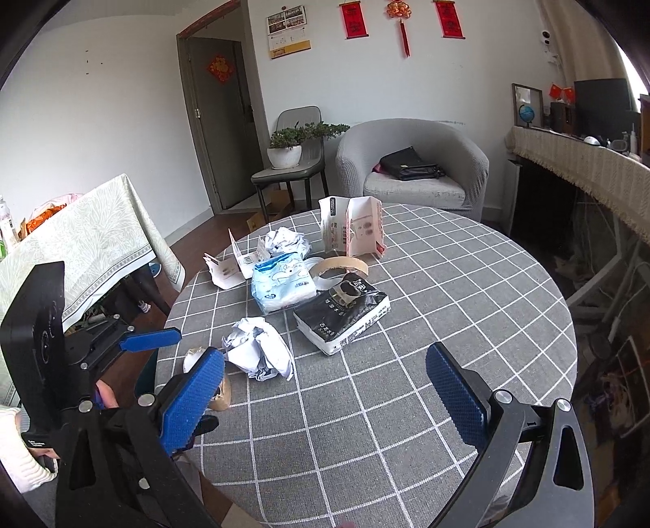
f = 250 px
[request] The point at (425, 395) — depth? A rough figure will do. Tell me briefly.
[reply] Looks like 15 cm.
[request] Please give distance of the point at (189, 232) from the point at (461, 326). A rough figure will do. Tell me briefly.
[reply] Around 241 cm.
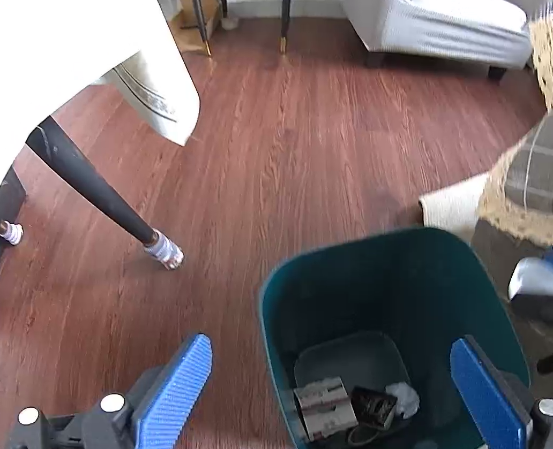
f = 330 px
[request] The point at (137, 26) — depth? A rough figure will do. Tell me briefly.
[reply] Looks like 26 cm.
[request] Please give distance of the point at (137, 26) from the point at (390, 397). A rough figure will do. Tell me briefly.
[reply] Around 56 cm.
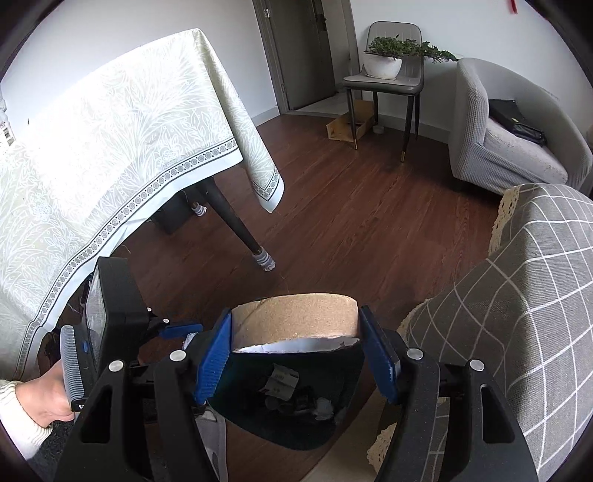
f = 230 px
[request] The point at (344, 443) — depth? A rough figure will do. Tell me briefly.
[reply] Looks like 39 cm.
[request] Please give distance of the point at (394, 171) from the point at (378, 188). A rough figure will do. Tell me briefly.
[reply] Around 18 cm.
